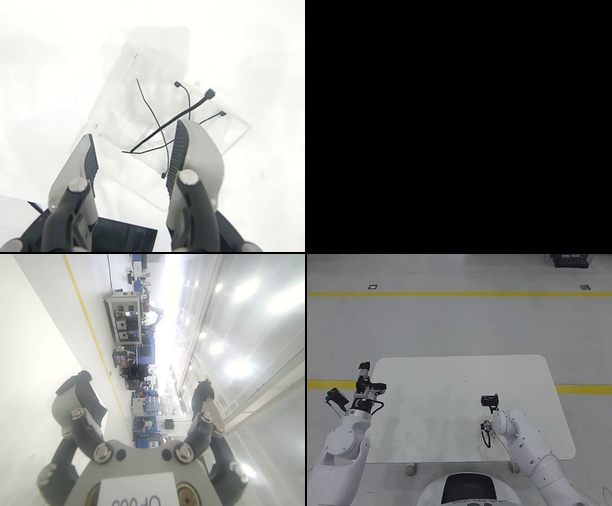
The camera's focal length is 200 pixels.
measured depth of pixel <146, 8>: 15 centimetres.
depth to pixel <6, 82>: 18 centimetres.
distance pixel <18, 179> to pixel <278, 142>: 28 centimetres.
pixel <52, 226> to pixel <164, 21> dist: 15 centimetres.
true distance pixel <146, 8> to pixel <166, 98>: 7 centimetres.
